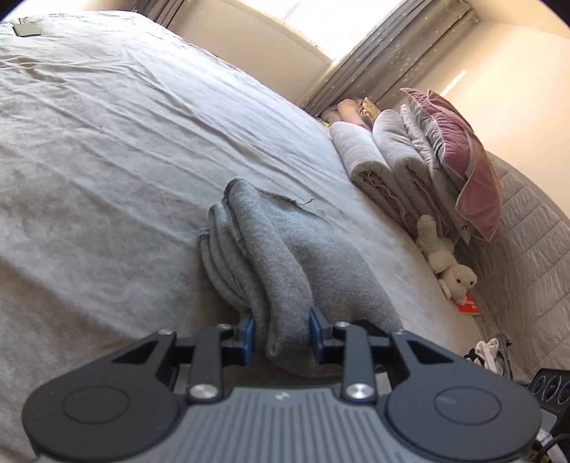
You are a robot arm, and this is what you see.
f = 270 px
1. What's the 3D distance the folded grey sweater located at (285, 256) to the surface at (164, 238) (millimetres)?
126mm
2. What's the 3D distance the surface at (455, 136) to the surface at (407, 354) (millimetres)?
907mm
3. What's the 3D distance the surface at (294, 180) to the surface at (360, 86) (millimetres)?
2205mm
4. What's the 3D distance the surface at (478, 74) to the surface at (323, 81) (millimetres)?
1402mm
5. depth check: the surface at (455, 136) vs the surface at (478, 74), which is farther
the surface at (478, 74)
